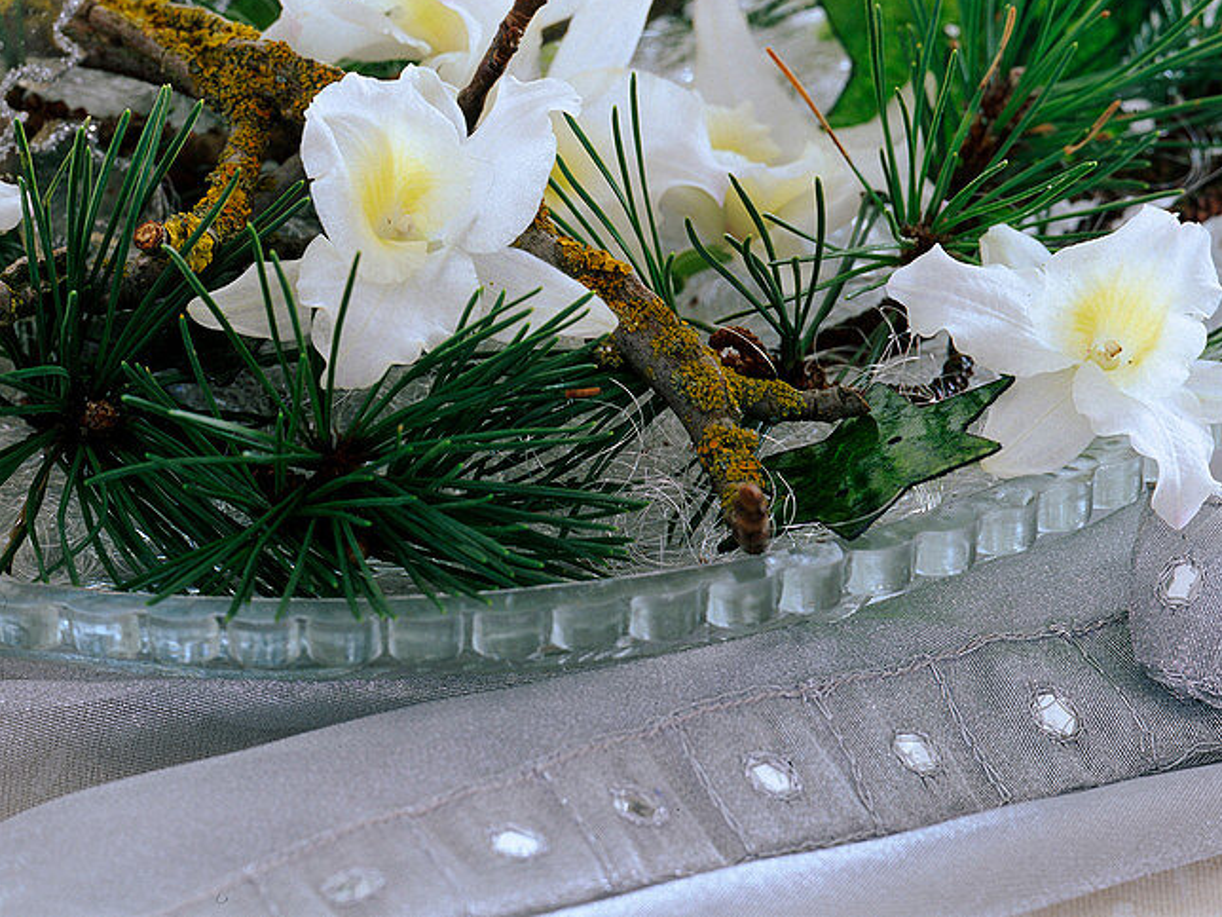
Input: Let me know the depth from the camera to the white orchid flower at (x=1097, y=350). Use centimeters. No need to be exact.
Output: Around 55 centimeters.
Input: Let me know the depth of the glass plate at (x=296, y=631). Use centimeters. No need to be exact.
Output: Around 54 centimeters.
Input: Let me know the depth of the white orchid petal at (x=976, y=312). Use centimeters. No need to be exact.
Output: Around 55 centimeters.
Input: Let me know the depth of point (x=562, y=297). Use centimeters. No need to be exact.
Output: Around 55 centimeters.
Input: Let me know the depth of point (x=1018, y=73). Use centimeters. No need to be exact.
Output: Around 61 centimeters.
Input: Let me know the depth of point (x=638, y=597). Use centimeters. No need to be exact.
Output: Around 54 centimeters.
